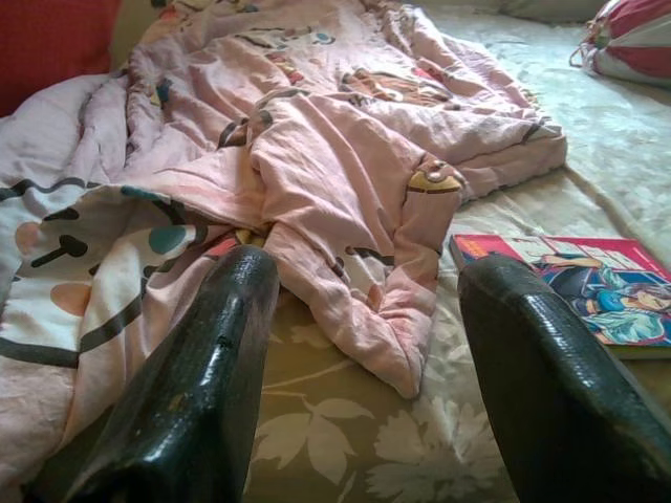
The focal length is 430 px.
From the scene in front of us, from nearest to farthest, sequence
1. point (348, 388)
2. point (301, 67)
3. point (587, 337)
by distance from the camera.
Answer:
point (587, 337)
point (348, 388)
point (301, 67)

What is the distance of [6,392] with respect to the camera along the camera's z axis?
0.227m

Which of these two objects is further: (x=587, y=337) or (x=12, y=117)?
(x=12, y=117)

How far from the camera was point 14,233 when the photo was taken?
30.9 centimetres

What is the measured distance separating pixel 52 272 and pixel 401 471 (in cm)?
28.5

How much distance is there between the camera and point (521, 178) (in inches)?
21.33

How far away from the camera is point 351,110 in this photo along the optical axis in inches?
18.01

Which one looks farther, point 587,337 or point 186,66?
point 186,66

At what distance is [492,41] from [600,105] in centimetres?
43.5

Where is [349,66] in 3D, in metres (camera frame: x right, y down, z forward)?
(0.029, -0.355, 0.809)

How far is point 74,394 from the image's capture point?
0.801 feet

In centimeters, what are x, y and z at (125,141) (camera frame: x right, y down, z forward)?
(-23.7, -12.2, 47.3)

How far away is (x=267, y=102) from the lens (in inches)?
18.16

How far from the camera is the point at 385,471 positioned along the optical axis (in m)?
0.303

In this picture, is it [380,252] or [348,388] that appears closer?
[348,388]

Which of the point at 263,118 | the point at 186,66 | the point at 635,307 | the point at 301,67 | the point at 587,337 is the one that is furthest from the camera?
the point at 301,67

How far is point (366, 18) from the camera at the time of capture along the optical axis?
3.423ft

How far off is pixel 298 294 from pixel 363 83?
0.544 m

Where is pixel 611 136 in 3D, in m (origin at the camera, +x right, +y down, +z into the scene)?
(0.471, -0.193, 0.703)

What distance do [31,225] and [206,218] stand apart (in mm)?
127

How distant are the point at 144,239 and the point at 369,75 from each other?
23.08 inches

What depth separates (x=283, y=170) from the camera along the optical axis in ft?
1.186

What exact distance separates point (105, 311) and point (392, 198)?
25.5 centimetres
